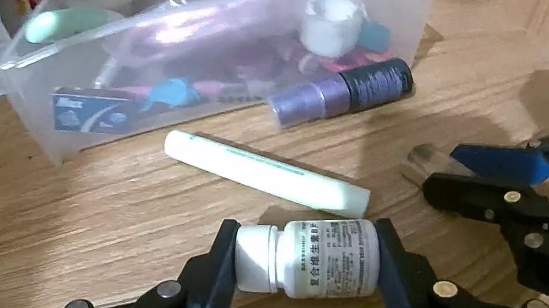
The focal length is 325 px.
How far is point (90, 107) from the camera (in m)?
0.146
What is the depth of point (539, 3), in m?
0.290
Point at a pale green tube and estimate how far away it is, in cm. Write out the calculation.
Location: (268, 171)
Opposite edges: (261, 192), (272, 154)
Size in the image = sqrt((272 - 261)^2 + (192 - 154)^2) = 40 px
Physical size ≈ 1.9 cm
Depth = focal length * physical size / size in the image = 325 * 1.9 / 40 = 15.4 cm
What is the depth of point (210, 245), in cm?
13.8
